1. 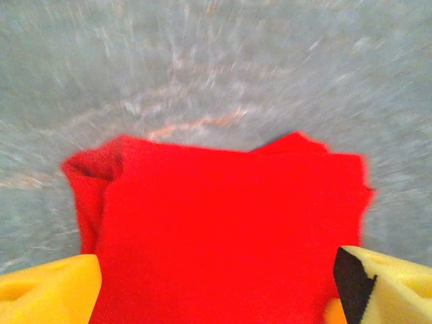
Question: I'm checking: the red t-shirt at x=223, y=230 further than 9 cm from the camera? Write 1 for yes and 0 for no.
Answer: 1

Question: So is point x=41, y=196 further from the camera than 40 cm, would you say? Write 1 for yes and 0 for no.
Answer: 0

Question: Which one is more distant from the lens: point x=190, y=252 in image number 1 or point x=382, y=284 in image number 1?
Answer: point x=190, y=252 in image number 1

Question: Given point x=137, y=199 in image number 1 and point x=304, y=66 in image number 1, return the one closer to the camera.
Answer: point x=137, y=199 in image number 1

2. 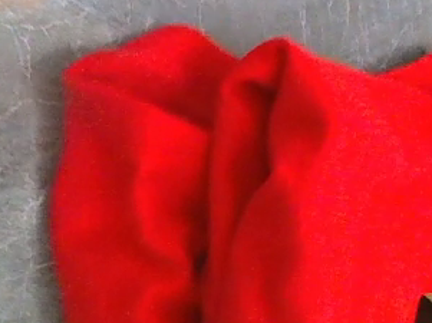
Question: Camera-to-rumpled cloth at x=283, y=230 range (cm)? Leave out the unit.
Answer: 15.3

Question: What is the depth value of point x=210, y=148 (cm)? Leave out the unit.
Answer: 16.1

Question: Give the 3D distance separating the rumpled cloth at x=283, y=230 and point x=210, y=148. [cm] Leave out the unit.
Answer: 3.0

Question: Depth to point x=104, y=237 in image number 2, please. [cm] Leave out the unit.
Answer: 15.4

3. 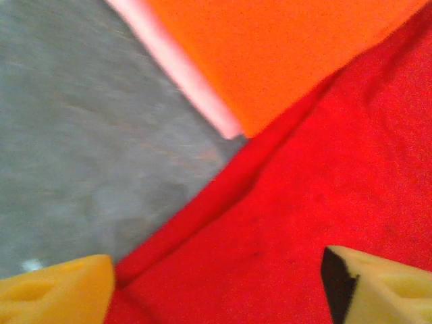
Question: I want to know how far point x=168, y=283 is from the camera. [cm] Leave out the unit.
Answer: 17.1

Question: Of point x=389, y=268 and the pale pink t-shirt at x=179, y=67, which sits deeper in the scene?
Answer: pale pink t-shirt at x=179, y=67

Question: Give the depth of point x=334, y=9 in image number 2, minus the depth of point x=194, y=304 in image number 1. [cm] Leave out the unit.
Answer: 3.0

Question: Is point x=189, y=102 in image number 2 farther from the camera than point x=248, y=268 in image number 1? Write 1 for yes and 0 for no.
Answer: 0

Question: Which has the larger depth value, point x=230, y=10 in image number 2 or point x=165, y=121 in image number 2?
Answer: point x=230, y=10 in image number 2

